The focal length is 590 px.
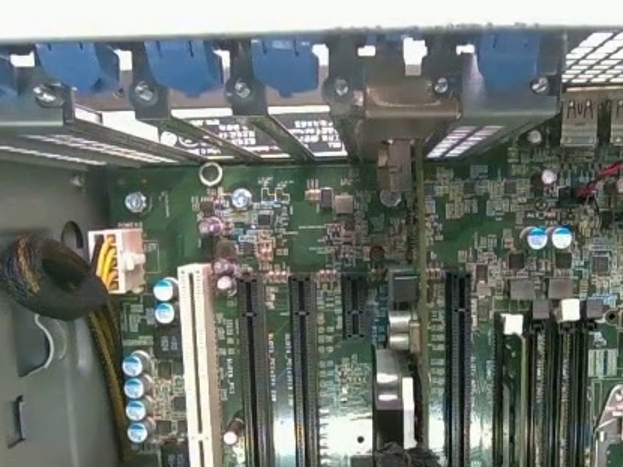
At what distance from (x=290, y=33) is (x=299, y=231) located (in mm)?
152

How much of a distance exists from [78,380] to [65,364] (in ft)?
0.036

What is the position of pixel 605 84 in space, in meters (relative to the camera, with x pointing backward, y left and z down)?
(-0.187, -0.096, -0.049)

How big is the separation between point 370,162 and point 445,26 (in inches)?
5.90

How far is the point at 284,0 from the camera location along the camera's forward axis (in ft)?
0.275

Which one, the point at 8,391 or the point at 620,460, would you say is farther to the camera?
the point at 620,460

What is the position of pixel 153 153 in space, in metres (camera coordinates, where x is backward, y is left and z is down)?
(-0.199, 0.050, -0.025)

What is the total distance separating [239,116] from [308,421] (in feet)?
0.478

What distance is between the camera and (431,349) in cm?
22.9

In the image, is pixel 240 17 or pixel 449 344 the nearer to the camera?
pixel 240 17

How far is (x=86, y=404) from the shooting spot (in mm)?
228

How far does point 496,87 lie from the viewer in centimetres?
11.7

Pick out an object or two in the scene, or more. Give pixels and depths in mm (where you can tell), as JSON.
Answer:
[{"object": "motherboard", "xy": [617, 222], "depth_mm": 219}, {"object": "gpu", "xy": [398, 370]}, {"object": "blue clips", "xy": [182, 66], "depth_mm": 116}]

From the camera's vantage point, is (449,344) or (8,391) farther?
(449,344)

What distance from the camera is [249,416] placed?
9.32 inches

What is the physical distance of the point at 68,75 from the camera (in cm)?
12.1

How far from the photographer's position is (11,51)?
4.89 inches

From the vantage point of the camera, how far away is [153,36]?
8.8 centimetres
